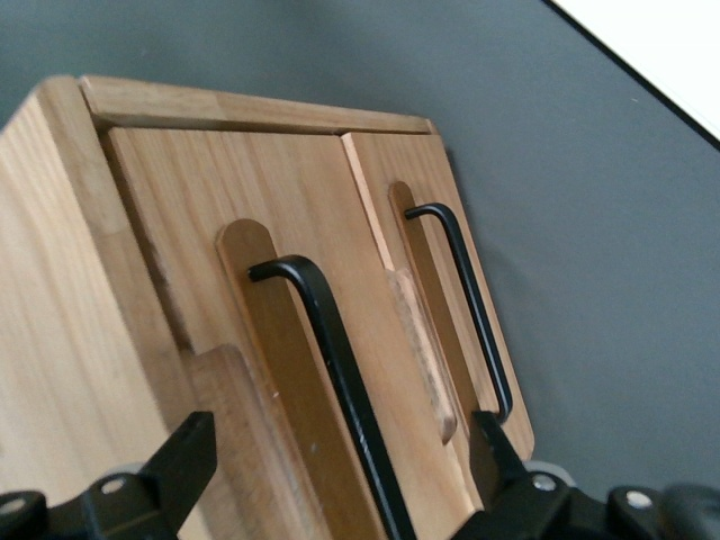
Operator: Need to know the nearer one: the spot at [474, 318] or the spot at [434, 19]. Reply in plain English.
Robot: The spot at [474, 318].
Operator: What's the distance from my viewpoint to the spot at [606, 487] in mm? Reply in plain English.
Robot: About 416 mm from the camera.
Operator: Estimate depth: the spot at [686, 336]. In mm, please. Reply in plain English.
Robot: I'd say 350 mm.
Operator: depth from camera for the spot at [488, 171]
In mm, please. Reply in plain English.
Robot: I'd say 399 mm.
